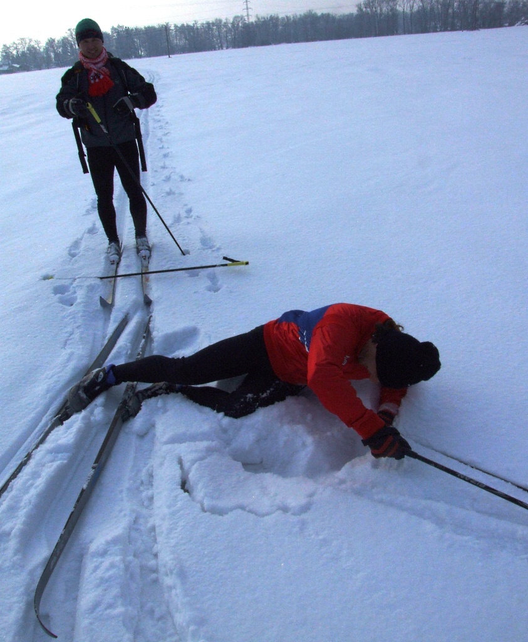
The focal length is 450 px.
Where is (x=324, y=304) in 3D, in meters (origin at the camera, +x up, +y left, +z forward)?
(0.11, -0.41, 3.03)

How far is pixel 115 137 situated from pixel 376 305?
2.28 m

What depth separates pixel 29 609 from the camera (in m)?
1.50

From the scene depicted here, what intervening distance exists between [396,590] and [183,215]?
12.7 ft

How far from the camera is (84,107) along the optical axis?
3086 mm

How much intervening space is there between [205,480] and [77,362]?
4.00ft

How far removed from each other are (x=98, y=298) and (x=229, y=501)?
203 cm

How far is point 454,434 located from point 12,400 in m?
2.21

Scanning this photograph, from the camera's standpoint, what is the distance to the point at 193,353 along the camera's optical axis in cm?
259

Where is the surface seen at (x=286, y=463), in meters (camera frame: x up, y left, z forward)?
(-0.64, -0.10, 2.02)

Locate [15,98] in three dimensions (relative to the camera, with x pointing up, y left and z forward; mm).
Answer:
(6749, 7539, 13625)

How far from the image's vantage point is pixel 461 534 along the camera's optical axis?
162cm

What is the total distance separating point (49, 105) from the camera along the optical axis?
1178 cm

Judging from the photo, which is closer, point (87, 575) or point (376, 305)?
point (87, 575)

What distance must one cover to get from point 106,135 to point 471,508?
3245 mm

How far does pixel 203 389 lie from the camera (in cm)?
235

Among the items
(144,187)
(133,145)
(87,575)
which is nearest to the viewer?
(87,575)

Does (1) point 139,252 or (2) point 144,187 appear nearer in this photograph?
(1) point 139,252

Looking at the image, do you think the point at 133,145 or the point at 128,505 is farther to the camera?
the point at 133,145

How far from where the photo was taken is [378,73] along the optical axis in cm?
1081

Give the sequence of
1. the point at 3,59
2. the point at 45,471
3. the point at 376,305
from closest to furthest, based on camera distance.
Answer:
the point at 45,471 < the point at 376,305 < the point at 3,59

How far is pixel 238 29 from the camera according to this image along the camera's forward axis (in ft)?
190

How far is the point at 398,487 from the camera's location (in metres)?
1.79
